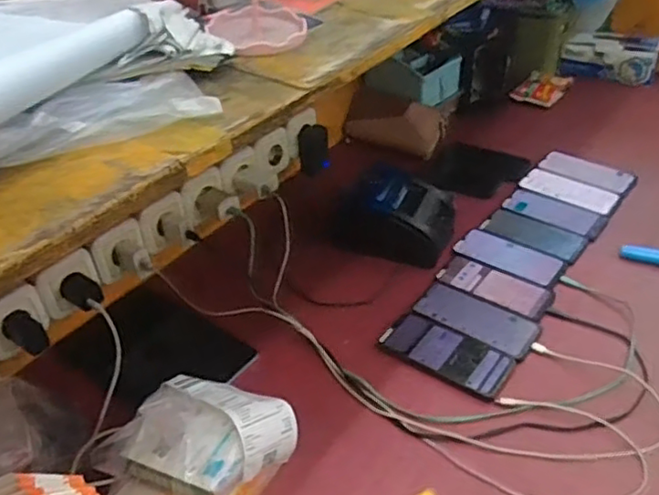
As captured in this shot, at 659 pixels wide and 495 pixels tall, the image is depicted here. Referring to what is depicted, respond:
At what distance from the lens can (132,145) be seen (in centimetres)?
48.2

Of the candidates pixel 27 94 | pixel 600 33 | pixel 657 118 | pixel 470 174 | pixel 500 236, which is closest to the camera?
pixel 27 94

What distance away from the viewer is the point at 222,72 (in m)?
0.58

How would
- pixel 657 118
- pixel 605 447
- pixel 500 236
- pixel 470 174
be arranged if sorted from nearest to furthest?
pixel 605 447 → pixel 500 236 → pixel 470 174 → pixel 657 118

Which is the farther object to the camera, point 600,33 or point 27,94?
point 600,33

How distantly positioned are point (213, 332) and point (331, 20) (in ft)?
2.04

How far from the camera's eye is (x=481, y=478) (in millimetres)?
706

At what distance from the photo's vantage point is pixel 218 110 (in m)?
0.51

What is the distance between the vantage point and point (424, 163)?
121.1 centimetres

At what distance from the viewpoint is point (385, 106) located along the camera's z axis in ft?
4.27

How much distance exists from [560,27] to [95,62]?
52.60 inches

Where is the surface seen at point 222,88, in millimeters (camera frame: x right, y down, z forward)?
(-95, -141, 557)

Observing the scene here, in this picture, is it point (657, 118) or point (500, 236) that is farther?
point (657, 118)

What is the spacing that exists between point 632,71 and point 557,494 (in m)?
1.13

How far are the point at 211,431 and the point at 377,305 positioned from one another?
0.36 meters

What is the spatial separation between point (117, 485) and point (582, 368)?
572 mm

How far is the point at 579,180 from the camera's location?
1141 millimetres

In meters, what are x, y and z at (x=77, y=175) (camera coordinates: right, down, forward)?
(-0.178, -0.051, 0.447)

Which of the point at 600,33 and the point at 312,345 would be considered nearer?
the point at 312,345

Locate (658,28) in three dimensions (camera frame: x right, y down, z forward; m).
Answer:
(0.837, -0.556, 1.606)

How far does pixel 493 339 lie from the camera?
0.86 meters

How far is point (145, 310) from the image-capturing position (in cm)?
108.9

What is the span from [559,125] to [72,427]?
3.771ft
